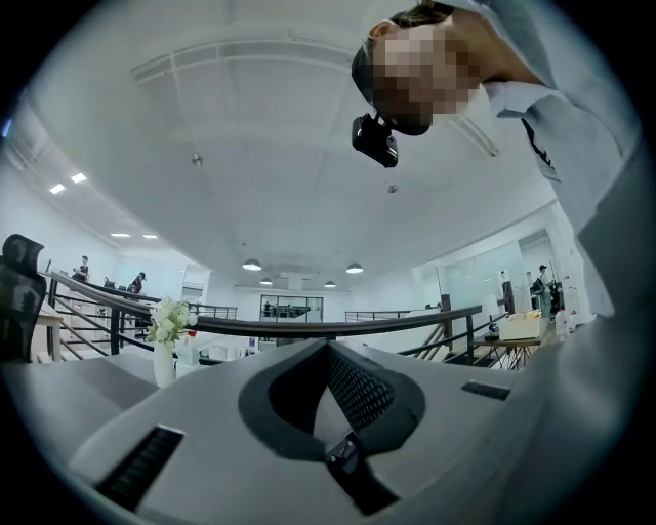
How far back from the lens is the point at (313, 134) in m? Answer: around 2.00 meters
Which is the more faraway one, the point at (442, 271) or the point at (227, 149)? Answer: the point at (442, 271)
Please determine how far apart the point at (360, 167) and the point at (442, 271) are. Report lengths in m. Answer: around 4.29 meters
Camera-to-point at (407, 253) range in m? Answer: around 3.92 meters
I'd like the distance from the camera to the point at (360, 167). Report lengths in m. Answer: around 2.60 meters
Let me know the depth of the point at (326, 304). Report lengths in m. Answer: around 7.28 meters
Camera distance of the point at (241, 248) in m? Answer: around 5.36 meters
